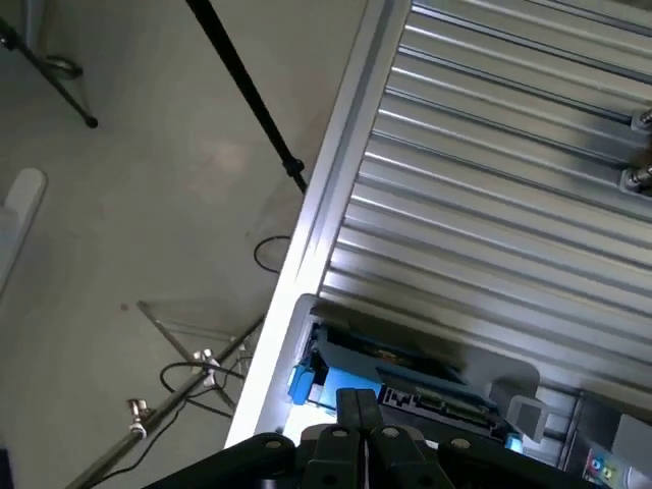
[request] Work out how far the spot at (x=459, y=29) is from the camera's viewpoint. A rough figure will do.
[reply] ~35 cm.
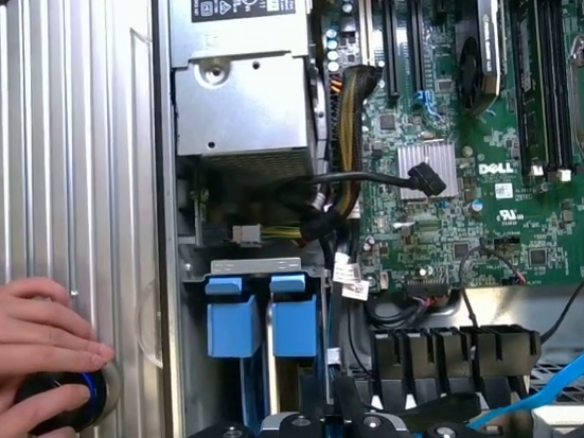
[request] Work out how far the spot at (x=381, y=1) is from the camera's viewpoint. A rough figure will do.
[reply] ~34 cm.
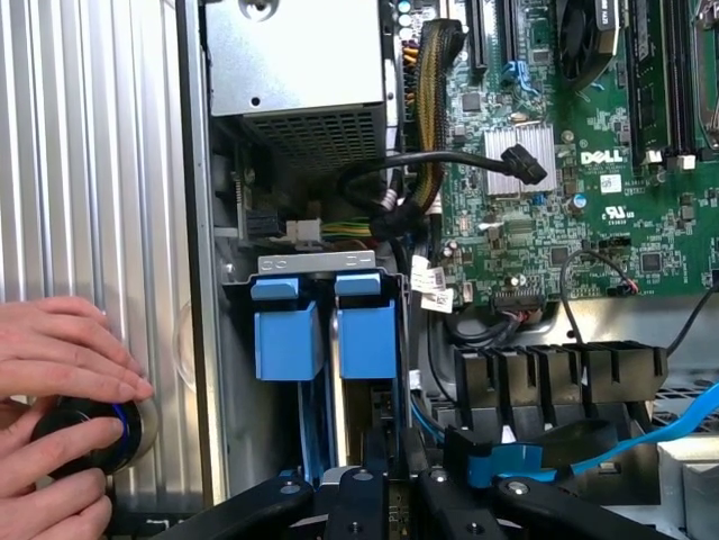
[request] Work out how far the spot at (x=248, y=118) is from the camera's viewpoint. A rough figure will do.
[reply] ~16 cm.
